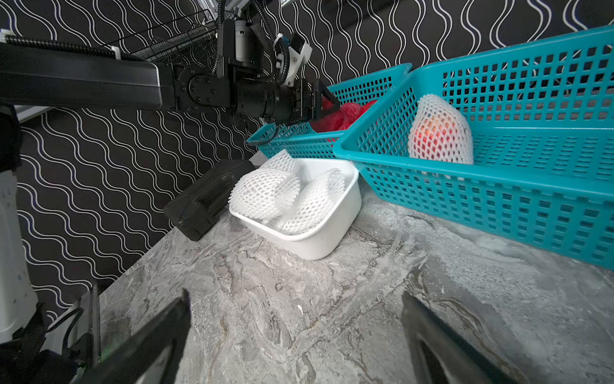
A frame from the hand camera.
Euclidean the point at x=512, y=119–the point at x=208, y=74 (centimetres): 46.8
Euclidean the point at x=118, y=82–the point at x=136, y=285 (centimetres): 41.4
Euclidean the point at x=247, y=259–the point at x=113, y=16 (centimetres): 67.1
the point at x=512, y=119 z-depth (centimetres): 32.4
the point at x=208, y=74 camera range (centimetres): 33.3
